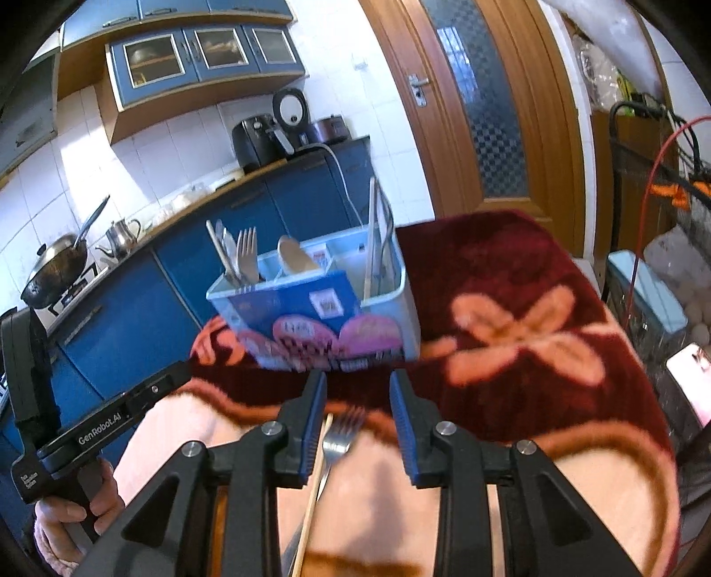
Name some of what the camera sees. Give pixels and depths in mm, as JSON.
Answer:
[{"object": "nearby utensil box", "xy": [320, 311], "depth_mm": 210}, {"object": "fork", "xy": [340, 437], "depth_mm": 190}, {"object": "chopstick", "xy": [313, 493], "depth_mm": 161}]

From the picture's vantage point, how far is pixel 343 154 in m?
1.188

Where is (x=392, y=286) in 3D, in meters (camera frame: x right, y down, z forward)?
(0.032, -0.019, 0.241)

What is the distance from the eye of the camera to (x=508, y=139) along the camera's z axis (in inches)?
37.51

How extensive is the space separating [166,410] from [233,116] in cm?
153.2

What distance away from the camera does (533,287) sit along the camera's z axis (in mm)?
250

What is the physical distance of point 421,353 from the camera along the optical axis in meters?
0.263

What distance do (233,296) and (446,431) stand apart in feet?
0.677

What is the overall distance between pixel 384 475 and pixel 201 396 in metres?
0.245

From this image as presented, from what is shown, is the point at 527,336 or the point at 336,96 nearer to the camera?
the point at 527,336

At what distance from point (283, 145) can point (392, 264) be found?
3.573 ft

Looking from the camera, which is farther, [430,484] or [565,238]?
[565,238]

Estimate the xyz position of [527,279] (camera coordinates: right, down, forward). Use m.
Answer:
(0.193, -0.033, 0.264)

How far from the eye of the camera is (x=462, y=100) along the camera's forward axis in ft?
3.044

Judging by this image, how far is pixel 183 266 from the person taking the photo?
2.159 feet

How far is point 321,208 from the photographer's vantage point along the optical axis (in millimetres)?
1113

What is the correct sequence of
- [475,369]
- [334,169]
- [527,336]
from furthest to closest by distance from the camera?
[334,169]
[527,336]
[475,369]

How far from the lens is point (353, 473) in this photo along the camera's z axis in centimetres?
16.7
